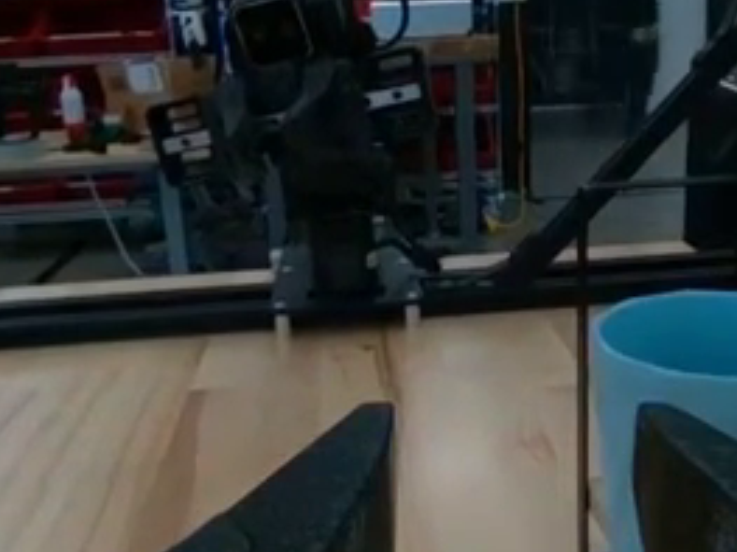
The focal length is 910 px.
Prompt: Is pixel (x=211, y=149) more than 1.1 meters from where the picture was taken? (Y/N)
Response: N

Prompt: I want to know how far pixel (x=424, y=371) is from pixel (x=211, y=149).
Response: I'd say 0.216 meters.

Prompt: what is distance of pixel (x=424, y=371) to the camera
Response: Maybe 0.663 meters.

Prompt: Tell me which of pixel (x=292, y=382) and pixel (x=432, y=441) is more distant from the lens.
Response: Pixel (x=292, y=382).

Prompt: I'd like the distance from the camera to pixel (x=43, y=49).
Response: I'd say 3.768 meters.

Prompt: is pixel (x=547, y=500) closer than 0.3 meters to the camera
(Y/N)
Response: N

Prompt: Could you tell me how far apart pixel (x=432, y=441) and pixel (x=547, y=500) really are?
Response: About 0.097 meters.

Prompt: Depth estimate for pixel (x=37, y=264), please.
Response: The depth is 4.198 meters.

